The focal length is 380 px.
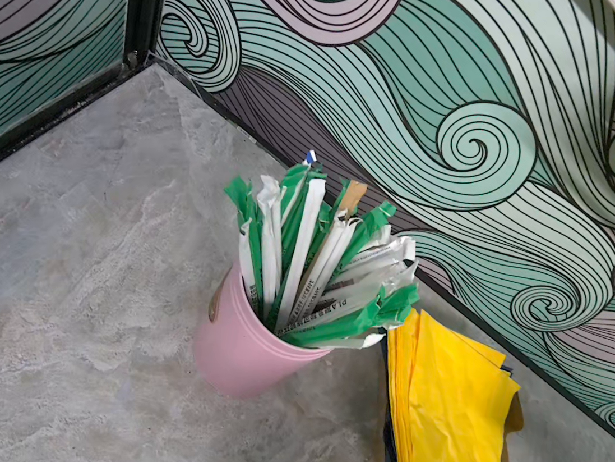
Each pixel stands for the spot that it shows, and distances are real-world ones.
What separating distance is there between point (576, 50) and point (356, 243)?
314 millimetres

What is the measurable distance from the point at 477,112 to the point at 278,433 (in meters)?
0.421

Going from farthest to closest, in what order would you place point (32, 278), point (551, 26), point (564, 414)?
point (564, 414), point (551, 26), point (32, 278)

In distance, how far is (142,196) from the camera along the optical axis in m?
0.449

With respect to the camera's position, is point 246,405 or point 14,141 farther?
point 14,141

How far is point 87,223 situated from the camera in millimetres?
407

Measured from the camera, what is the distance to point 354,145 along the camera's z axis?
0.559 meters

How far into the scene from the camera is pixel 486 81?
444 millimetres

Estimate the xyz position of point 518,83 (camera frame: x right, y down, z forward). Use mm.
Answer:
(241, -154, 431)

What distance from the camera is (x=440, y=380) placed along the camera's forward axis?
0.420m

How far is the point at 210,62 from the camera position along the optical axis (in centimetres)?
57.2

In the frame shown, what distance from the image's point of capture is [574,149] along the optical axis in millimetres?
443

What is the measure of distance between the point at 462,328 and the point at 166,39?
1.970ft

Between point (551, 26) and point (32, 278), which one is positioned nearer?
point (32, 278)

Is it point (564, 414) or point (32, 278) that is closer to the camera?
point (32, 278)

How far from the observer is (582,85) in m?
0.404

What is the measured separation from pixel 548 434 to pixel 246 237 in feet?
2.057

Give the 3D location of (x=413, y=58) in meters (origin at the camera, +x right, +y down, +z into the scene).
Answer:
(0.126, -0.186, 0.461)

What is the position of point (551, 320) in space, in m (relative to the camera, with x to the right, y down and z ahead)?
(0.420, 0.143, 0.604)

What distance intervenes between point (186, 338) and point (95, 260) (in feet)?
0.373

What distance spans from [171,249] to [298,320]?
18.1cm

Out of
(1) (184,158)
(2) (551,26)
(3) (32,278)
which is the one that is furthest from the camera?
(1) (184,158)

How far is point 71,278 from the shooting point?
37.4cm
